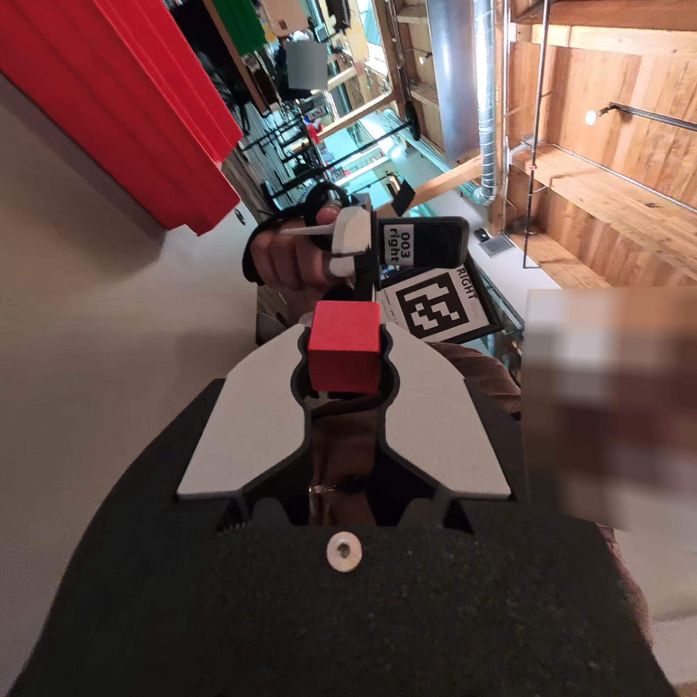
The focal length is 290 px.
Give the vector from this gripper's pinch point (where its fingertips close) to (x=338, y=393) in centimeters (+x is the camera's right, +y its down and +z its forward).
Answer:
(-1.7, 9.1, 38.4)

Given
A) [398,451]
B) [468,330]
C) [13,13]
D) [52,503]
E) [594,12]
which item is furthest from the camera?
[594,12]

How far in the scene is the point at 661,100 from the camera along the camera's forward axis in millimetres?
2327

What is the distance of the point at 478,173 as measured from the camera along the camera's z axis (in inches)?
158.44

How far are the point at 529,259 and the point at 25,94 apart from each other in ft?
16.96

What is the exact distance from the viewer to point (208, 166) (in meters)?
0.30

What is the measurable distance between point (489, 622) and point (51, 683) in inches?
2.37

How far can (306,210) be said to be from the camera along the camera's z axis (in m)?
0.23

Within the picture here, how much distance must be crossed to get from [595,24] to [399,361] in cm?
376.2

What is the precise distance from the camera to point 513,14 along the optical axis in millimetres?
2982

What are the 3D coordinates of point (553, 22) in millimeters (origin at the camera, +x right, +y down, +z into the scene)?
(1792, -2844, 2552)

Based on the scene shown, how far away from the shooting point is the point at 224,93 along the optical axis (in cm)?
268.4

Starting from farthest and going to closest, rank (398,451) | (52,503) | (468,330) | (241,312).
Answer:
(468,330)
(241,312)
(52,503)
(398,451)

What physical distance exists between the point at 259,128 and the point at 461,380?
17.511 ft

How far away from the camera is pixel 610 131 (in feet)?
9.30

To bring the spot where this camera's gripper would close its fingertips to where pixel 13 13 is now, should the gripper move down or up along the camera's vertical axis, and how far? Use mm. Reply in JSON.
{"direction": "up", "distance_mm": 228}

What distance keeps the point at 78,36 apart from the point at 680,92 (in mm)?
3738

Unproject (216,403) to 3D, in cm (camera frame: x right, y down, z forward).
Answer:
(-3.8, 1.6, 8.4)

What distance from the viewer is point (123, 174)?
296 millimetres

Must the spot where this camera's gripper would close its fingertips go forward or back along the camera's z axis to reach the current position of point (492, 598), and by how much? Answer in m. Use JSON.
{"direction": "back", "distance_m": 0.099}

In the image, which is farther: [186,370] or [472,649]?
[186,370]

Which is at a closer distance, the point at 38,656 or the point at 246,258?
the point at 38,656

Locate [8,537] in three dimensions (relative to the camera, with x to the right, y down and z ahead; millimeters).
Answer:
(-164, 91, 141)

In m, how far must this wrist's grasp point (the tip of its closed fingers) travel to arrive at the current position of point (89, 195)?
0.30

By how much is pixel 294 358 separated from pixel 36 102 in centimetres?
35.6

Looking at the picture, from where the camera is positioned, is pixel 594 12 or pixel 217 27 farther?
pixel 594 12

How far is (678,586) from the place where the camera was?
7.871 feet
